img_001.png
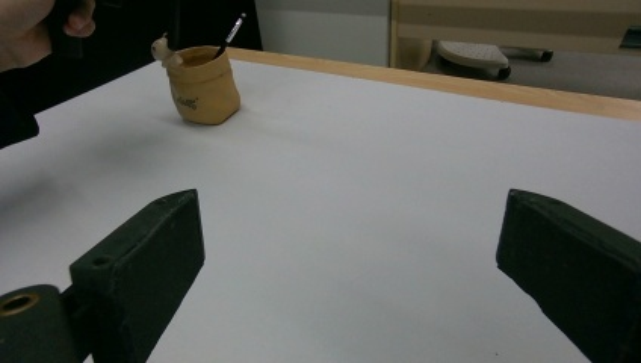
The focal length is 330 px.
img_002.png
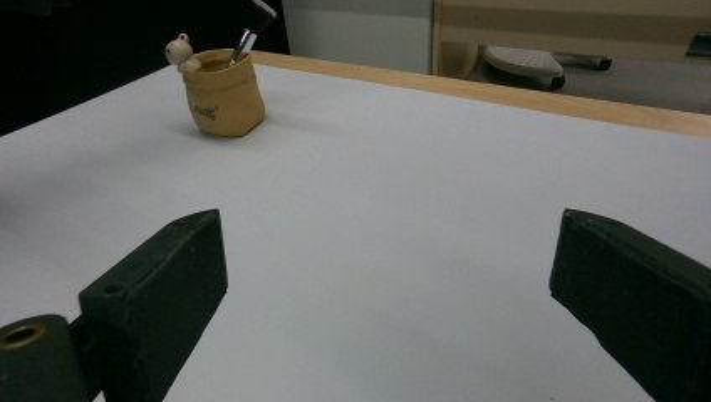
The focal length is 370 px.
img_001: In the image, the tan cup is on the left.
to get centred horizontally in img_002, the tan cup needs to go right.
